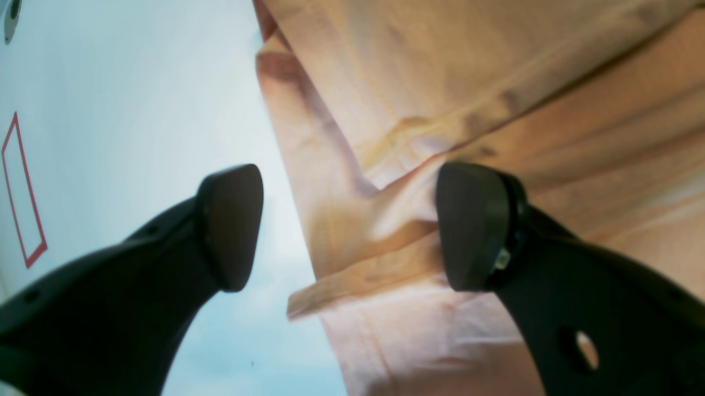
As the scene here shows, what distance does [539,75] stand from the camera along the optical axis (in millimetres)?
98

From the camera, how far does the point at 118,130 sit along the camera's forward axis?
0.23 meters

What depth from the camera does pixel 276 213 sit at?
16.2 centimetres

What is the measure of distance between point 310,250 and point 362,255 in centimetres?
3.0

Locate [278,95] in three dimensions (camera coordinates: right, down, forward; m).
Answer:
(-0.040, -0.053, 0.152)

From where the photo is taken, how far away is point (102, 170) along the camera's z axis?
9.67 inches

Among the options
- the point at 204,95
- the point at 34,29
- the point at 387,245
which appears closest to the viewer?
the point at 387,245

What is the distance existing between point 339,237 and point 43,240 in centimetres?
38.1

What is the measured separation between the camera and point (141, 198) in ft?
0.73

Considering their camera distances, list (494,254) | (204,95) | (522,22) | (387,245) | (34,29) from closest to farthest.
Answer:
(494,254)
(522,22)
(387,245)
(204,95)
(34,29)

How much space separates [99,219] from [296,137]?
0.23 m

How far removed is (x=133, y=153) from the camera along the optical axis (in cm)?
22.2

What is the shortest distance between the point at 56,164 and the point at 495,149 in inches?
15.38

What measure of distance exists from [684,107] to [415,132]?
0.08 metres

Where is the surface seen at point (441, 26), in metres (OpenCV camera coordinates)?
(0.031, -0.066, 0.113)

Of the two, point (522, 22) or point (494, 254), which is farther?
point (522, 22)

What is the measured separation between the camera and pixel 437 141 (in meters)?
0.12

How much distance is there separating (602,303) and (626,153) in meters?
0.06

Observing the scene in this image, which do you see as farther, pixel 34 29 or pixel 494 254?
pixel 34 29

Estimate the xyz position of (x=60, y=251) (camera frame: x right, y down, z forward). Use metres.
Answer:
(-0.306, 0.052, 0.303)

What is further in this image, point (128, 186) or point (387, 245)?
point (128, 186)

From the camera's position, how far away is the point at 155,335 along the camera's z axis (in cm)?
6.4

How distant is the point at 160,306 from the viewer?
0.07 m
